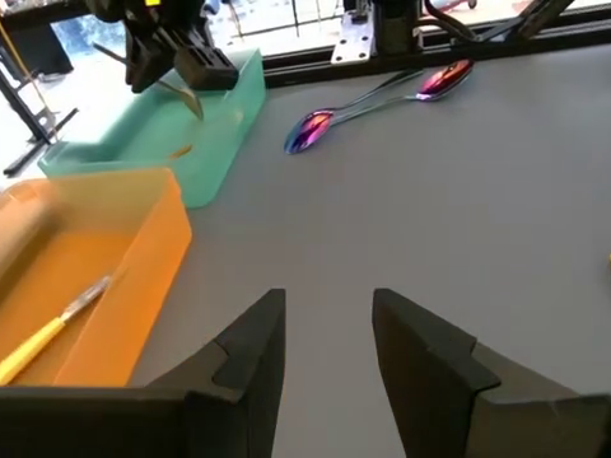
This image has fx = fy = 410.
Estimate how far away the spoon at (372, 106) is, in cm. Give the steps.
Physical size ≈ 21.6 cm
Edge pixels: (286, 140), (472, 68)
Apparent size = √((472 - 286)² + (140 - 68)²) = 199 px
Distance from the camera = focal length · physical size / apparent size = 410 · 21.6 / 199 = 44.5 cm
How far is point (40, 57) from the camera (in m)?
3.17
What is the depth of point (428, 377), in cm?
7.3
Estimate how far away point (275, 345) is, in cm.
7.9
